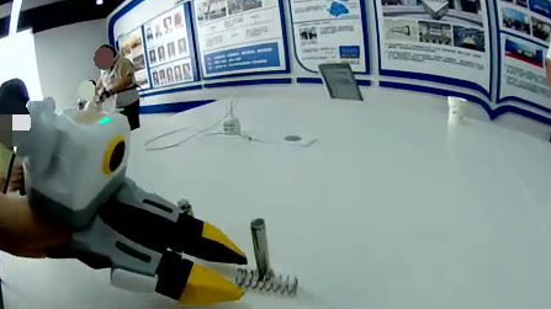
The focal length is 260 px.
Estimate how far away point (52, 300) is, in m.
0.194
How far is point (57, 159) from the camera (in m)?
0.119
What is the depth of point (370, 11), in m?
1.549
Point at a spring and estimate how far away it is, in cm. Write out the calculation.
Position in the image: (270, 283)
Opposite edges: (235, 277), (298, 285)
Apparent size = √((298 − 235)² + (285 − 277)²) = 64 px
Real size ≈ 5.4 cm
Distance = focal length × real size / apparent size = 260 × 5.4 / 64 = 21.9 cm
